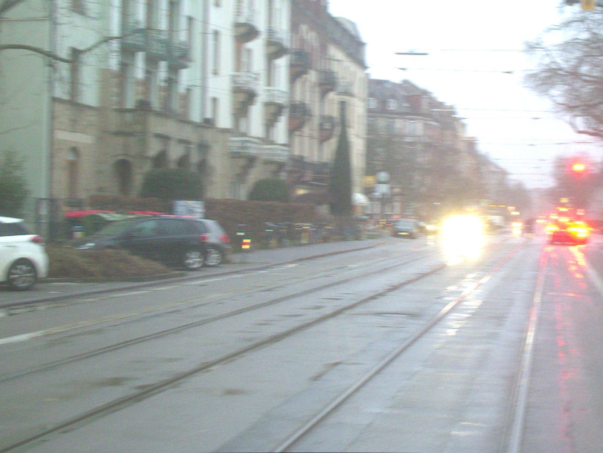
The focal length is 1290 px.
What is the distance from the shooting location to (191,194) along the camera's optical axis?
45.7 meters

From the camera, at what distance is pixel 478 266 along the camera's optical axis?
3991cm

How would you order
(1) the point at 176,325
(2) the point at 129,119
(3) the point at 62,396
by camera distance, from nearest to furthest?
(3) the point at 62,396 → (1) the point at 176,325 → (2) the point at 129,119

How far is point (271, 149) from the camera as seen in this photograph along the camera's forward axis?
76795mm

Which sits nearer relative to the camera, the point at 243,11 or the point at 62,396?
the point at 62,396

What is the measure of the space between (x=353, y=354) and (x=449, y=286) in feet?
48.5

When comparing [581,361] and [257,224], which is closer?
[581,361]

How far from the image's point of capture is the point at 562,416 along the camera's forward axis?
32.8 ft

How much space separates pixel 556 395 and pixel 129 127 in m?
40.3

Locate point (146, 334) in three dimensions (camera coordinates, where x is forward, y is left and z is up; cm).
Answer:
(1612, 193, -134)

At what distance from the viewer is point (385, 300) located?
2302 cm

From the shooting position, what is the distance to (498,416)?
32.5 feet

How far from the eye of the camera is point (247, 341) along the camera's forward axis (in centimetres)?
1522

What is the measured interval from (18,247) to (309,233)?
115ft

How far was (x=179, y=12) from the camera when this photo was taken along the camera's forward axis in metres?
58.8

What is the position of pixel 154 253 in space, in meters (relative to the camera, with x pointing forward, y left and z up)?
(29.48, 3.36, -0.61)

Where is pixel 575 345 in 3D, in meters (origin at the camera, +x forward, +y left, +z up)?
(16.20, -3.43, -1.48)

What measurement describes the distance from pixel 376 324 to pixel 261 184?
4383 centimetres

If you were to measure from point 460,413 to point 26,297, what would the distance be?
12.7 metres

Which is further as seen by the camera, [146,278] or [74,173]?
[74,173]

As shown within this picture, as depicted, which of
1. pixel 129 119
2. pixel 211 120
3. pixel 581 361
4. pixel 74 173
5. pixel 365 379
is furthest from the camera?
pixel 211 120

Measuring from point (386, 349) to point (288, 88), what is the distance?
63173 mm

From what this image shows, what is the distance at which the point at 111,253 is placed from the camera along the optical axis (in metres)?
28.9
